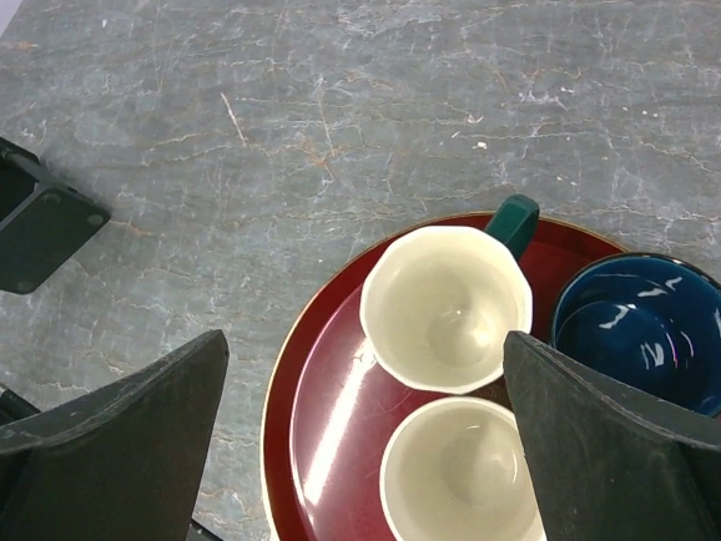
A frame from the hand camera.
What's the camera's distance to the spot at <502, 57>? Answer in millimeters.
393 millimeters.

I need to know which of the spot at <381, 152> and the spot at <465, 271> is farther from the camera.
The spot at <381, 152>.

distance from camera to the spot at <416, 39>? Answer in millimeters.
422 millimeters.

